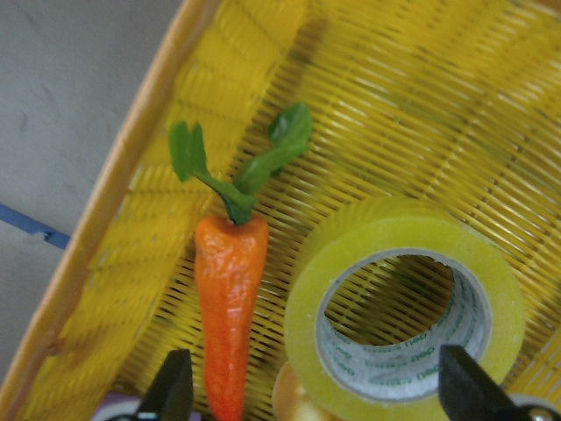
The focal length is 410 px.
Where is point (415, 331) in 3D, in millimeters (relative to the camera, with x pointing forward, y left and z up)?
(237, -76, -72)

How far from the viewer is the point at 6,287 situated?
254mm

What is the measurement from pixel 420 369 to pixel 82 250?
173 mm

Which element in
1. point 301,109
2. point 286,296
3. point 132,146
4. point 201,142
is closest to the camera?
point 132,146

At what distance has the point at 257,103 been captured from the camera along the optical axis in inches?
8.53

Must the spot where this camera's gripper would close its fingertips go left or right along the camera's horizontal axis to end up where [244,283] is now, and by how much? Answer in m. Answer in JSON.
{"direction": "left", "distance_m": 0.031}

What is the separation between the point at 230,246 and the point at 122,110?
0.103 metres

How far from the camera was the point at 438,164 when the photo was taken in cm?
21.9

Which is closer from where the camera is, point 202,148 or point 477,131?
point 202,148

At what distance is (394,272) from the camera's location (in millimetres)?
232

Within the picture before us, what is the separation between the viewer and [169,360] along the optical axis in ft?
0.443

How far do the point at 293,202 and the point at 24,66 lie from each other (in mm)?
170

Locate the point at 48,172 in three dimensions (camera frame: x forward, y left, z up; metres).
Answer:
(0.238, 0.140, 0.021)

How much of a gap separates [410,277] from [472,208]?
0.051 meters

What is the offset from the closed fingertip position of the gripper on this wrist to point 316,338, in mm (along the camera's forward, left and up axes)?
(28, -4, -1)

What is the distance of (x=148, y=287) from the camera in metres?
0.230

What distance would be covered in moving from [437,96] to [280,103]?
8.2 cm

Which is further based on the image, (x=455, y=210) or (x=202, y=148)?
(x=455, y=210)

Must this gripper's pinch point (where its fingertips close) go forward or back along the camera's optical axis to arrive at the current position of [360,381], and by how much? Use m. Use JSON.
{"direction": "forward", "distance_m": 0.042}

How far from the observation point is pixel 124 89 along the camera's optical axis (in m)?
0.226

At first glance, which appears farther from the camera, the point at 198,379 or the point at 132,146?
the point at 198,379

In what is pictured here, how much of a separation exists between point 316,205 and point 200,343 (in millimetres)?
111

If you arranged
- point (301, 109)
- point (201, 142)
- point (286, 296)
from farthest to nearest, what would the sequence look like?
1. point (286, 296)
2. point (301, 109)
3. point (201, 142)

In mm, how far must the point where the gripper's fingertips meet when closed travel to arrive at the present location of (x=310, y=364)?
34

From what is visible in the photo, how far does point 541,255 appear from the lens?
8.76 inches

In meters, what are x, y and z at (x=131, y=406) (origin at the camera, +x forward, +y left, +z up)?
(0.240, 0.092, -0.118)

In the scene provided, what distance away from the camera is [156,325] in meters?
0.247
